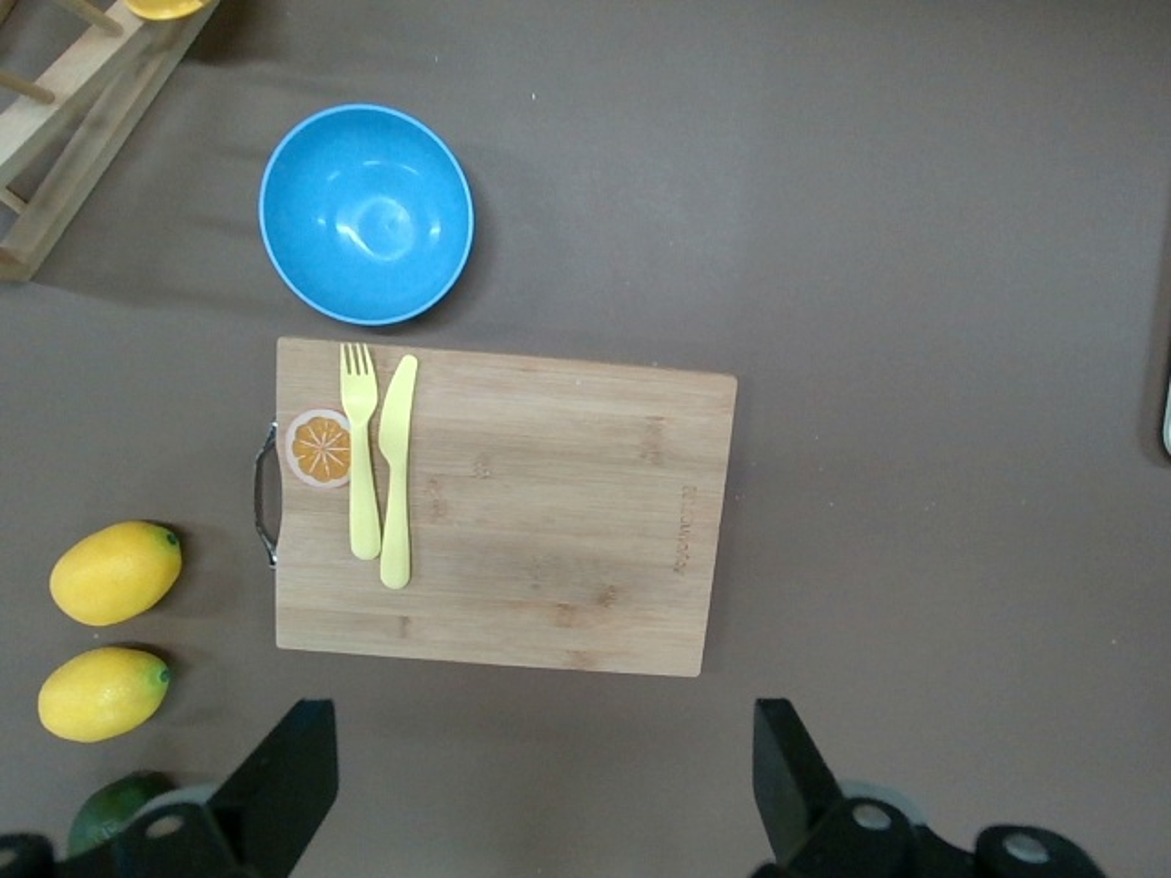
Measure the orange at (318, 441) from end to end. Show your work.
Real span ≈ 5.4 cm
Edge pixels: (318, 410), (318, 485)
Span in pixels = 485 - 410 = 75 px
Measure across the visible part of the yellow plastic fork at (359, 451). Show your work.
Real span ≈ 15.6 cm
Edge pixels: (358, 344), (361, 558)
Span in pixels = sqrt((361 - 358)^2 + (558 - 344)^2) = 214 px
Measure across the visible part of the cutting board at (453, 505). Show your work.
Real span ≈ 32.0 cm
Edge pixels: (283, 492), (717, 527)
Span in pixels = sqrt((717 - 283)^2 + (527 - 492)^2) = 435 px
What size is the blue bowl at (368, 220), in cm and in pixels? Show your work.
Real span ≈ 13.5 cm
Edge pixels: (366, 105), (366, 324)
Span in pixels = 324 - 105 = 219 px
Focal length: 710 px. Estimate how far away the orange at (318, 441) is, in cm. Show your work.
Distance from the camera = focal length * real span / span in pixels = 710 * 5.4 / 75 = 51.1 cm
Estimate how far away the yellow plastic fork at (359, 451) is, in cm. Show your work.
Distance from the camera = focal length * real span / span in pixels = 710 * 15.6 / 214 = 51.8 cm
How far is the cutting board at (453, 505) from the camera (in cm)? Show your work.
Distance from the camera = focal length * real span / span in pixels = 710 * 32.0 / 435 = 52.2 cm
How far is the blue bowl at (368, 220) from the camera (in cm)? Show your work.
Distance from the camera = focal length * real span / span in pixels = 710 * 13.5 / 219 = 43.8 cm
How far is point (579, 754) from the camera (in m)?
0.573
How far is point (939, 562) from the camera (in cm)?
55.6
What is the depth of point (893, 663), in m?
0.569
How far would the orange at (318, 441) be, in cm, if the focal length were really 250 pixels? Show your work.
Distance from the camera = focal length * real span / span in pixels = 250 * 5.4 / 75 = 18.0 cm
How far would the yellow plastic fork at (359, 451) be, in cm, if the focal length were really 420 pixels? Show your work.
Distance from the camera = focal length * real span / span in pixels = 420 * 15.6 / 214 = 30.6 cm
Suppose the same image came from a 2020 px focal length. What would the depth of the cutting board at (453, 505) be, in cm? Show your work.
Distance from the camera = focal length * real span / span in pixels = 2020 * 32.0 / 435 = 148.6 cm
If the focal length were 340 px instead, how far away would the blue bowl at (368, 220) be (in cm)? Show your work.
Distance from the camera = focal length * real span / span in pixels = 340 * 13.5 / 219 = 21.0 cm
